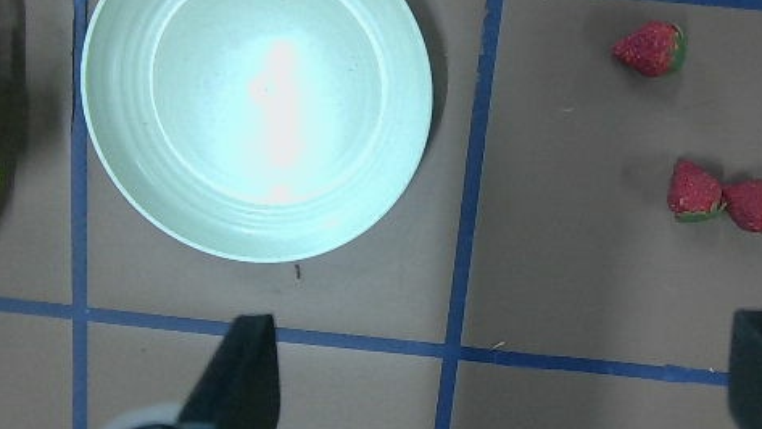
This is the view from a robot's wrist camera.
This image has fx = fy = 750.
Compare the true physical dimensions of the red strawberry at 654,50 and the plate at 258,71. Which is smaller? The red strawberry.
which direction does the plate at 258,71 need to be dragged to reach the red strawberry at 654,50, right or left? Right.
